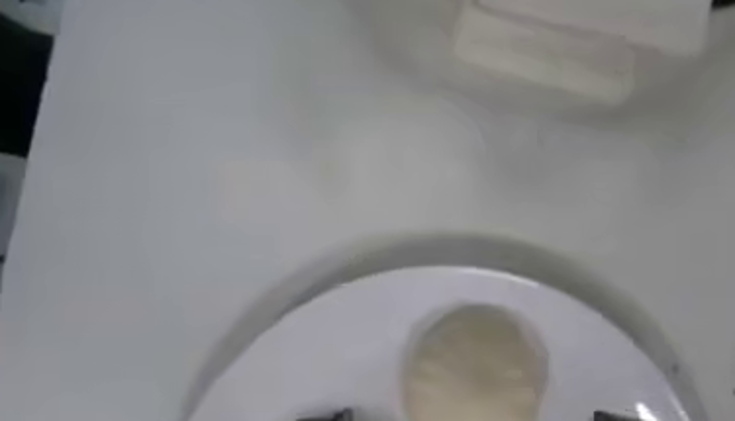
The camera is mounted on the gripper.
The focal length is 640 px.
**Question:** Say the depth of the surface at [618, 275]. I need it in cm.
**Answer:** About 38.1 centimetres

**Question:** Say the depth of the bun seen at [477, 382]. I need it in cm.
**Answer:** About 36.1 centimetres

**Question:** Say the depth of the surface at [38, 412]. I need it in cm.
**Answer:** About 37.6 centimetres

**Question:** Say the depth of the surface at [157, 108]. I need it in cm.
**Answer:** About 41.3 centimetres

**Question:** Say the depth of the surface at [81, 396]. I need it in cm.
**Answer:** About 37.7 centimetres

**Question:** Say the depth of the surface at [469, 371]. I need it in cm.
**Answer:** About 36.1 centimetres

